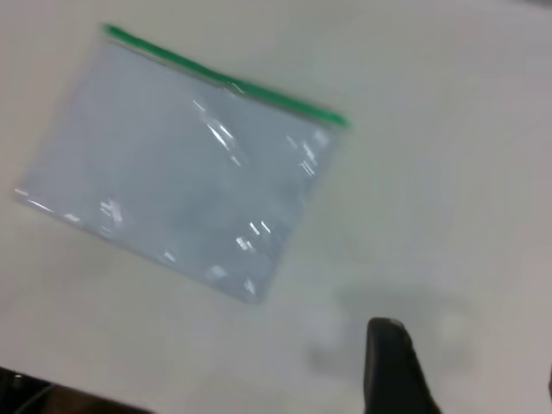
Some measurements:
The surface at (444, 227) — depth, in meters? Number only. 0.582
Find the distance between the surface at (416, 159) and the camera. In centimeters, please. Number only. 59.6
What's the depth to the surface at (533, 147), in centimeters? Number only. 59.0
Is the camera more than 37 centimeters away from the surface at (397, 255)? yes
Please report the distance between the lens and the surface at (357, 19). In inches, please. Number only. 24.7
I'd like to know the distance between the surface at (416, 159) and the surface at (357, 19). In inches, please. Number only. 7.2
